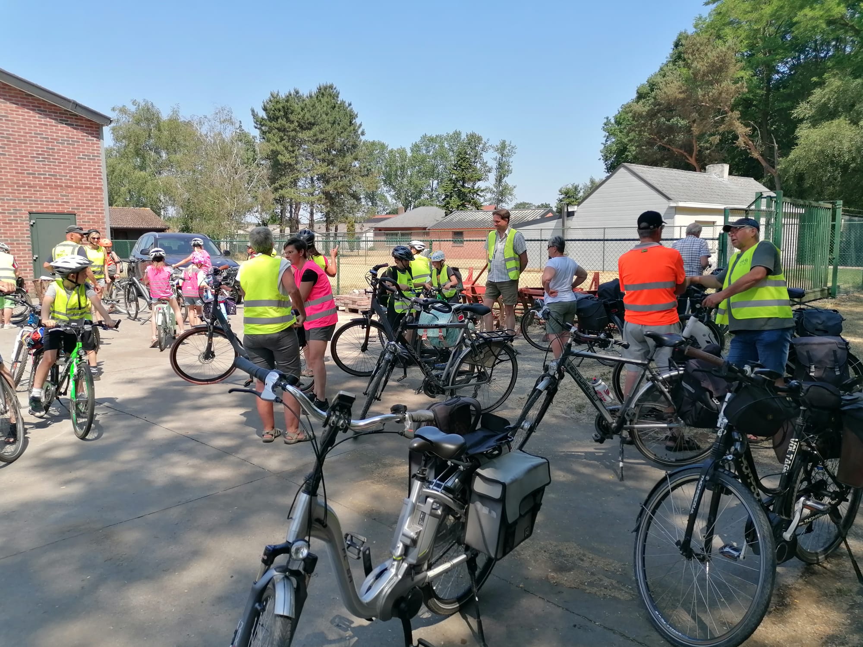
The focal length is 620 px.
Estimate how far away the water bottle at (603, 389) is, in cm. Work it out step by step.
Edge pixels: (593, 377), (612, 405)
True size ≈ 25.4 cm
Size in pixels = √((612 - 593)² + (405 - 377)²) = 34 px
Depth = focal length × true size / size in pixels = 620 × 25.4 / 34 = 463.2 cm
